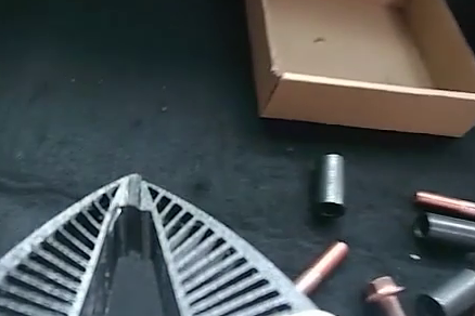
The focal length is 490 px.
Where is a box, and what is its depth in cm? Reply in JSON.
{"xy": [371, 101], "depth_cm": 30.4}
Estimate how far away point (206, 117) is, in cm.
29.2
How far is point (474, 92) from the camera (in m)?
0.323
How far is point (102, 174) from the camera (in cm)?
25.2
